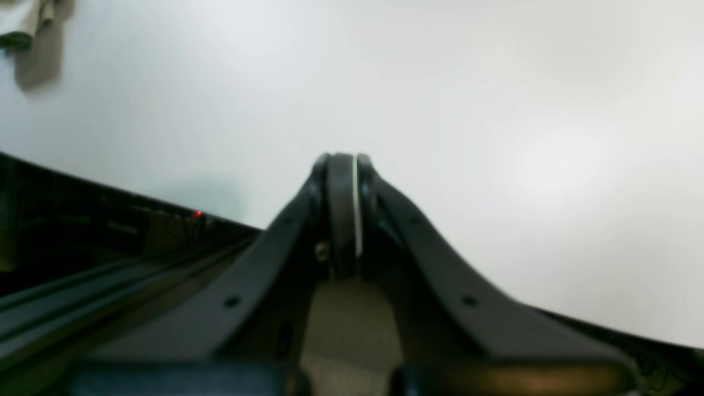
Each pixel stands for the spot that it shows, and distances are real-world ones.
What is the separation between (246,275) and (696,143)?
10.65 inches

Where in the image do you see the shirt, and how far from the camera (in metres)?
[16,21], 0.186 metres

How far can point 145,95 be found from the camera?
0.616 ft

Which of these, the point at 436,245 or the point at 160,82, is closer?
the point at 436,245

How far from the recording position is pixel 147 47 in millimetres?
186

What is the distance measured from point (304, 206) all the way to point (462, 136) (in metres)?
0.133

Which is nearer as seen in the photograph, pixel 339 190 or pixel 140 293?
pixel 339 190

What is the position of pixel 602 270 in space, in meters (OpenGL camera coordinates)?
(0.158, -0.046, -0.189)

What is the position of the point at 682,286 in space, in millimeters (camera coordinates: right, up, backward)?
(210, -56, -188)

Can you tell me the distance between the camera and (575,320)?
19.2 centimetres

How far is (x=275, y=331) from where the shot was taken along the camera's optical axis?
0.067 m

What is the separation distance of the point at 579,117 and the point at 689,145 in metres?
0.072

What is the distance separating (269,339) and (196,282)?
0.333 m

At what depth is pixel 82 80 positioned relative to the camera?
0.188 metres

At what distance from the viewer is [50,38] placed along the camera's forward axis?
0.186 m

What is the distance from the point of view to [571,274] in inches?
7.47

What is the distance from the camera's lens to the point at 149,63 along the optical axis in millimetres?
186

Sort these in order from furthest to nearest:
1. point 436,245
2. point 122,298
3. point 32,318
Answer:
point 122,298, point 32,318, point 436,245
